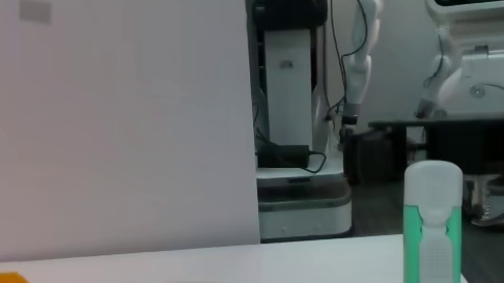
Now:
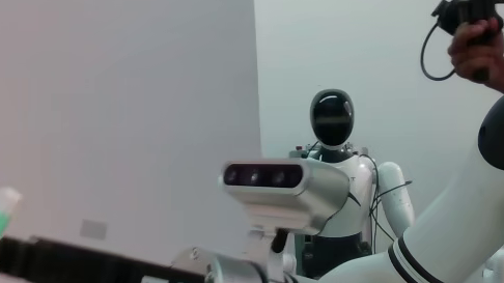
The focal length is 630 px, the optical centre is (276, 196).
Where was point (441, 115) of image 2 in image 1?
out of view
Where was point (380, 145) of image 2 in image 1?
out of view
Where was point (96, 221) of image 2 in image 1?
[34, 1]
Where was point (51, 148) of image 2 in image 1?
out of view
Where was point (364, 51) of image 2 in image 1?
out of view
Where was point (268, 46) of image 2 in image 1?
out of view
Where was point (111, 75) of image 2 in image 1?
out of view
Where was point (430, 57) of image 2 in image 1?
out of view
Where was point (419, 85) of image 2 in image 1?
out of view
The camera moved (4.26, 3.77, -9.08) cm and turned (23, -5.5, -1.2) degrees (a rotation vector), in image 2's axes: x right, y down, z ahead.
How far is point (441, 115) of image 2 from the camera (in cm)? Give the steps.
In image 1: out of view, so can't triangulate
Depth by eye ~ 278.1 cm
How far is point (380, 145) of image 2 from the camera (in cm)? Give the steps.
In image 1: out of view, so can't triangulate
Depth by eye ~ 277.2 cm
